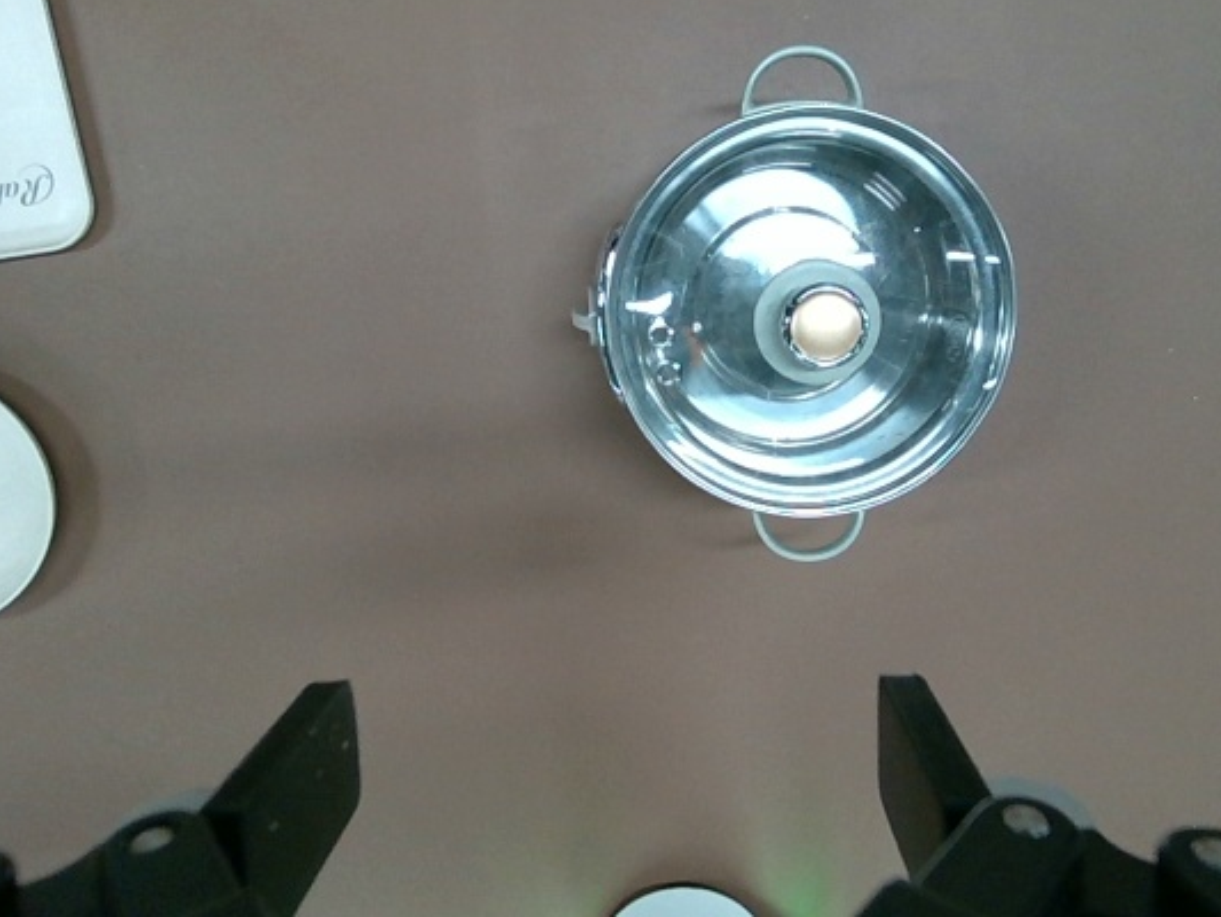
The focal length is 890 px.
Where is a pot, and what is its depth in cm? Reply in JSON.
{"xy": [800, 315], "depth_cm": 47.4}
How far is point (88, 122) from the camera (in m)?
0.621
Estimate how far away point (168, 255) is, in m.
0.637
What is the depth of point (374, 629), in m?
0.682
